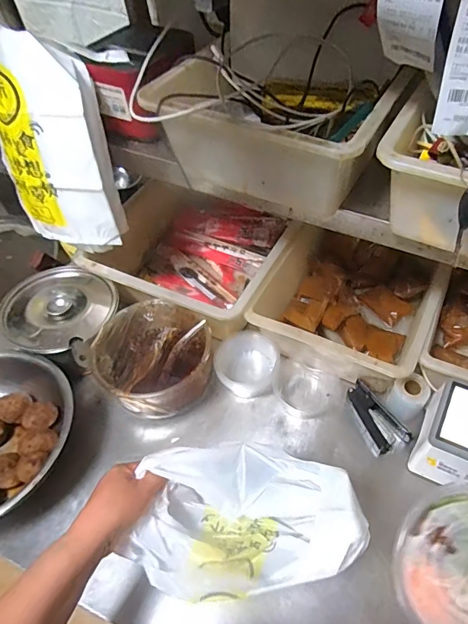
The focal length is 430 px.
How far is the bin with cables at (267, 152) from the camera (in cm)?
58.1
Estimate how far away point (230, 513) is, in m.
0.43
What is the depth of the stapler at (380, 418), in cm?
67.5
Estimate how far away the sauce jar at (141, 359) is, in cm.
69.5
